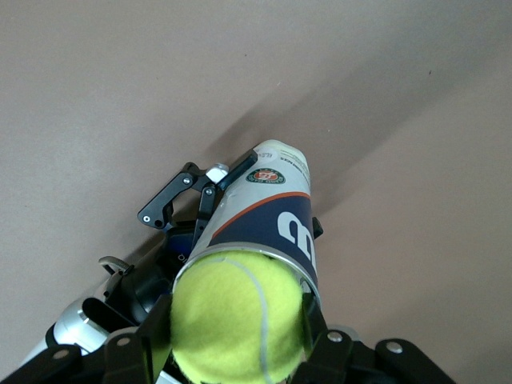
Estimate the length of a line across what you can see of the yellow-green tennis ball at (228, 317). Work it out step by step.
Actual span ≈ 5.6 cm
Edges: (171, 317), (301, 317)
Span in the image = 301 − 171 = 130 px
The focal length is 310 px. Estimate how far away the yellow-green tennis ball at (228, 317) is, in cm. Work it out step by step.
Depth = focal length × actual span / span in the image = 310 × 5.6 / 130 = 13.4 cm
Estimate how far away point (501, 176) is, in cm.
36.1
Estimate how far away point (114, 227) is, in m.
0.372
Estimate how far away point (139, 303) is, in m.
0.252
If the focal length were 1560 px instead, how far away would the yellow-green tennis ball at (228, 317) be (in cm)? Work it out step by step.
Depth = focal length × actual span / span in the image = 1560 × 5.6 / 130 = 67.2 cm
